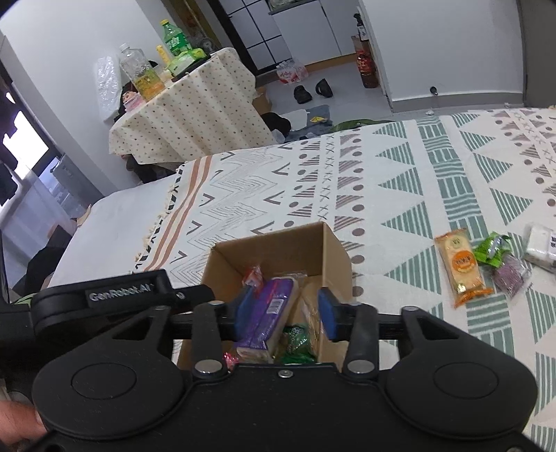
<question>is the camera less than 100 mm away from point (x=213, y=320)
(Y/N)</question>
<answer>Y</answer>
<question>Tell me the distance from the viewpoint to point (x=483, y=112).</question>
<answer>392 mm</answer>
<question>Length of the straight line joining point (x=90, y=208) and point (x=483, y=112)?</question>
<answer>1539 mm</answer>
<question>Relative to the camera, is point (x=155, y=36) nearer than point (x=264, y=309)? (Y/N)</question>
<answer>N</answer>
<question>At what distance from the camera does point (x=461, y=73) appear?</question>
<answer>983 mm</answer>
